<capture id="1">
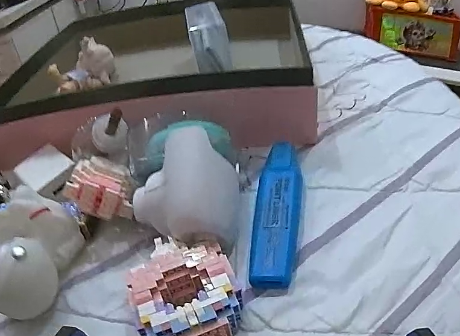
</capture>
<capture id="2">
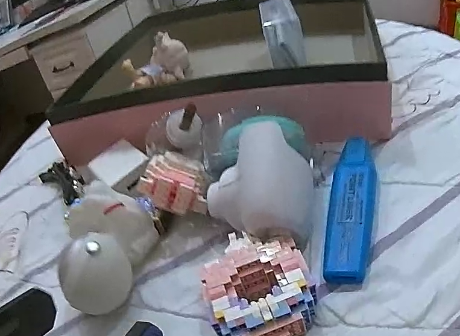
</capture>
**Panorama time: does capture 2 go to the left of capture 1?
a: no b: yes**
b

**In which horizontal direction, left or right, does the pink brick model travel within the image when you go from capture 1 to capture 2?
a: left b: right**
b

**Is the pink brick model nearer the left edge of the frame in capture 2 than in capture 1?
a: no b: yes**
a

